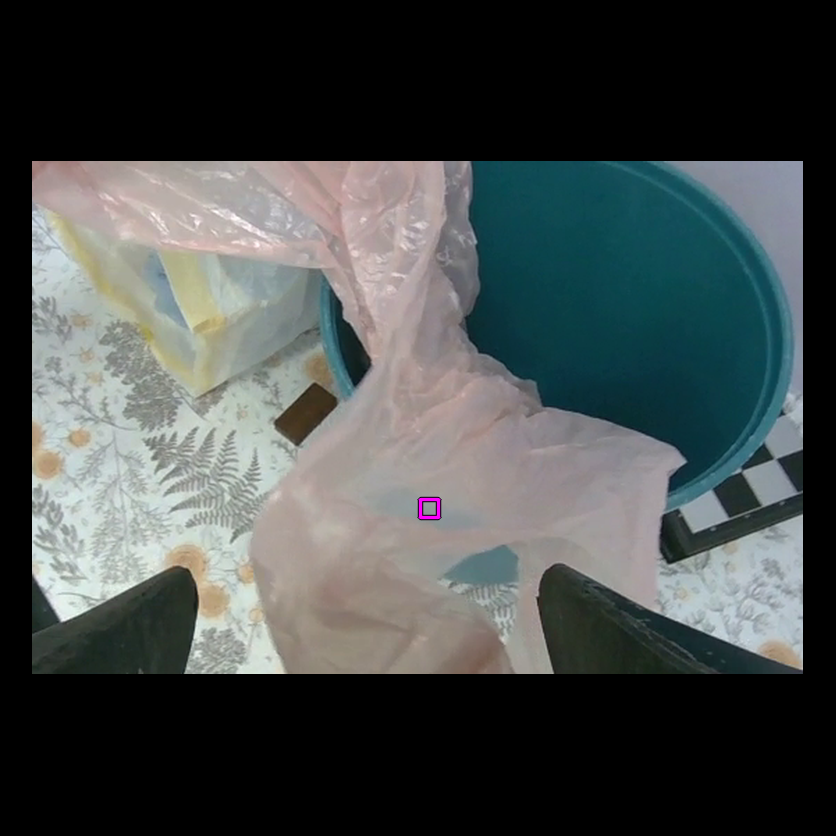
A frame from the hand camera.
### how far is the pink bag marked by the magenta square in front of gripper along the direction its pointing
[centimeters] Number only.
5.6

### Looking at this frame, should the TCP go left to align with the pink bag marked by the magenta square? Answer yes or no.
no

